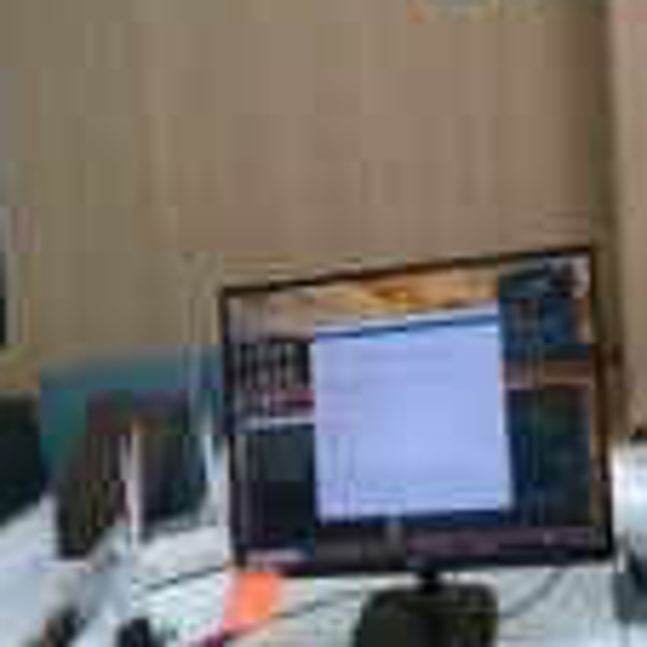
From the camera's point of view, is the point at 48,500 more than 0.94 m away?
yes
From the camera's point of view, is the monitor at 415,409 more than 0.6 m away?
yes
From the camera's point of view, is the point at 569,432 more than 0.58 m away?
yes
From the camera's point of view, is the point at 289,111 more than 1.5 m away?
yes
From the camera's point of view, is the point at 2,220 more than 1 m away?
yes
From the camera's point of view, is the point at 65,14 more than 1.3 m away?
yes
